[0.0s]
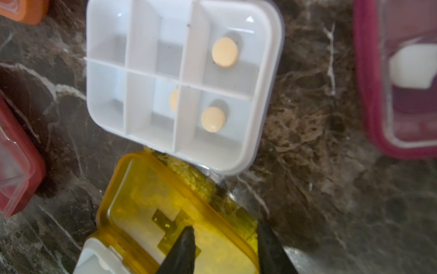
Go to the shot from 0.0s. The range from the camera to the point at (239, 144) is 85 millimeters.
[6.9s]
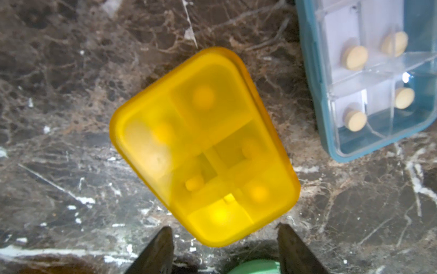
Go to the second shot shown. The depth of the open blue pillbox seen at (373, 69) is 92 millimeters.
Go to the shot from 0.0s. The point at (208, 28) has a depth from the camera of 76 millimeters.
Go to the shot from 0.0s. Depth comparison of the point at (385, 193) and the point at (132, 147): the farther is the point at (132, 147).
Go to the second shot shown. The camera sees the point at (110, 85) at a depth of 94 millimeters.
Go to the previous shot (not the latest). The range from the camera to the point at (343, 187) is 79 millimeters.
